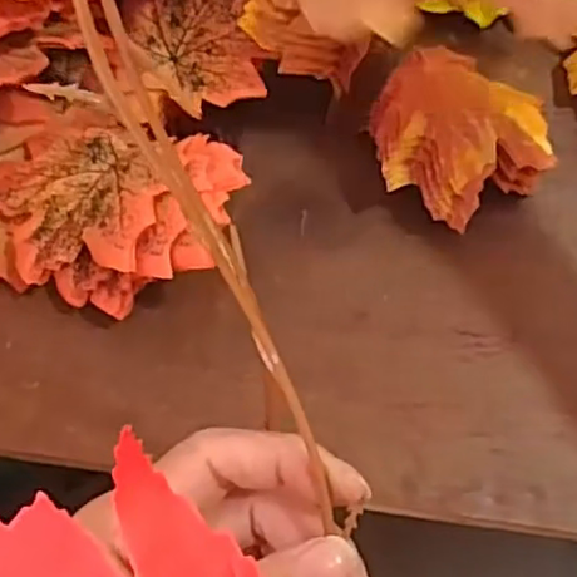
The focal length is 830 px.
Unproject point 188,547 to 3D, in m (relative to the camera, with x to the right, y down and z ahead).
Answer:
(-0.023, 0.059, 0.191)

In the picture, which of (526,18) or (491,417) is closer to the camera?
(526,18)

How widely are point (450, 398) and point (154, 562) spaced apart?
0.639 feet

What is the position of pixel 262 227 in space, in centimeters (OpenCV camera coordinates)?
(-1.2, -2.8, 38.5)

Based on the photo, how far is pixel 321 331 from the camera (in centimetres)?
36.5

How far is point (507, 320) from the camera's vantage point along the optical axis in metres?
0.372

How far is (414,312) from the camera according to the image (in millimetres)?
371

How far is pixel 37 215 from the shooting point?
35.9 cm

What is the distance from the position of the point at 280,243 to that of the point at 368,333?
0.058 m

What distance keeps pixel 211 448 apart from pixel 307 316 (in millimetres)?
145

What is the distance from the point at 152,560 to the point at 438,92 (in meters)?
0.259

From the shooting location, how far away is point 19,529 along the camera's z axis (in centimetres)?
18.4

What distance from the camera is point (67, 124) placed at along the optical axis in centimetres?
38.9

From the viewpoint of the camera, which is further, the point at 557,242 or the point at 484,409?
the point at 557,242

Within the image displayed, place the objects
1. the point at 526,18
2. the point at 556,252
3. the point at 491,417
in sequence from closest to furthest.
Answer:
the point at 526,18, the point at 491,417, the point at 556,252

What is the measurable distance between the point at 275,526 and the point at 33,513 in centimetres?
7.8

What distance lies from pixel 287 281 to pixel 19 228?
120 millimetres

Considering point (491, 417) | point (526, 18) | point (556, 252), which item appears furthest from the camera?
point (556, 252)

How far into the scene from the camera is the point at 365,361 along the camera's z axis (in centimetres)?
36.0

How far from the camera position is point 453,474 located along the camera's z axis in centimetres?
34.4

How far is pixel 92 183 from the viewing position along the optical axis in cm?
36.1

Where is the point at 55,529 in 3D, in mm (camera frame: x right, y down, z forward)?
(-51, 53, 183)

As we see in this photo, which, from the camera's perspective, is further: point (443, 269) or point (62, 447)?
point (443, 269)
